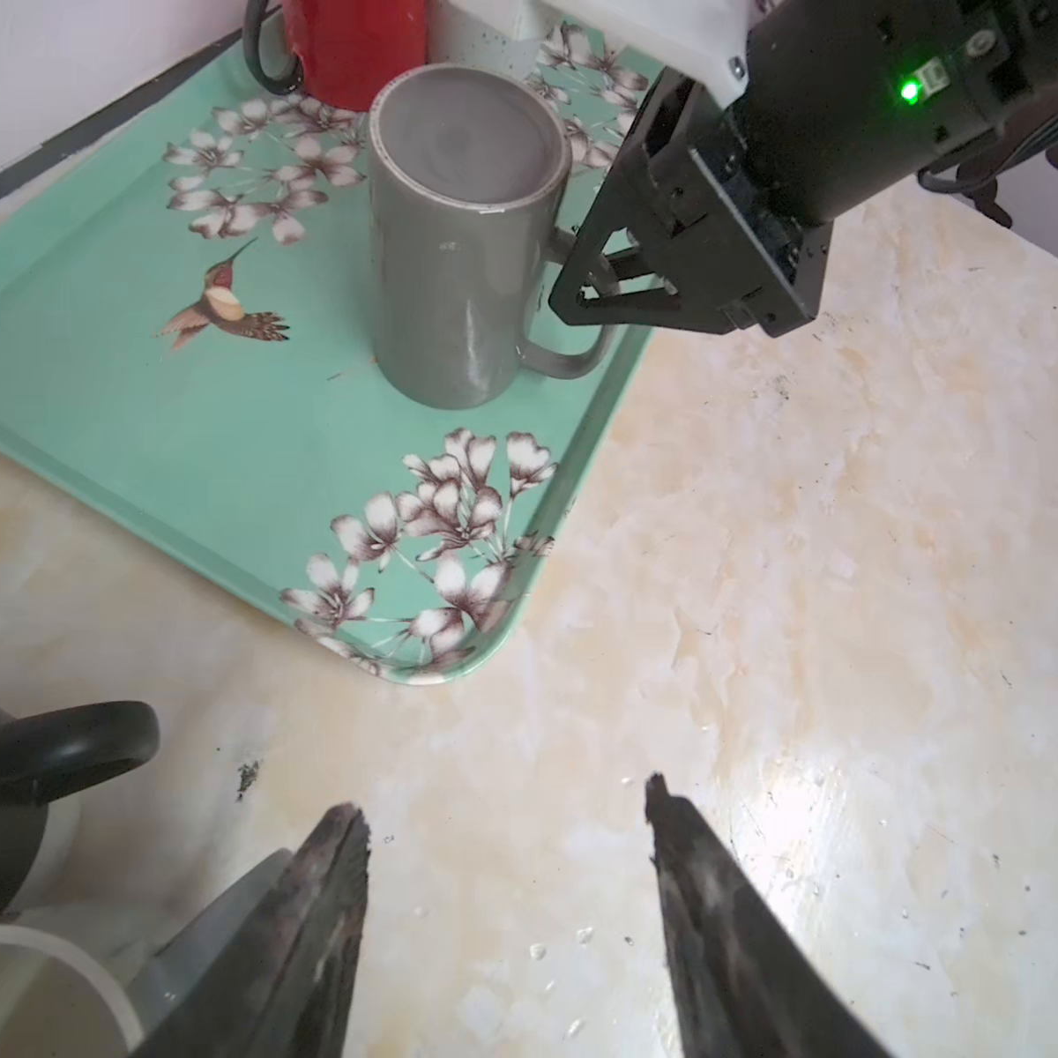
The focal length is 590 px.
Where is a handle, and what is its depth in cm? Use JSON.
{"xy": [39, 758], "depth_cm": 14.9}
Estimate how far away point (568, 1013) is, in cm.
21.7
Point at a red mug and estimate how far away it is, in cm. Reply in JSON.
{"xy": [356, 41], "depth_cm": 34.9}
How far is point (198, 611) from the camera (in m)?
0.252
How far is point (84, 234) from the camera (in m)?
0.314
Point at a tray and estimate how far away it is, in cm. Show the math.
Pixel: (374, 512)
Edges: (37, 196), (563, 515)
Apparent size = sqrt((563 - 37)^2 + (515 - 196)^2) = 615 px
True size: about 31.0 cm
Distance = focal length * true size / apparent size = 590 * 31.0 / 615 = 29.7 cm
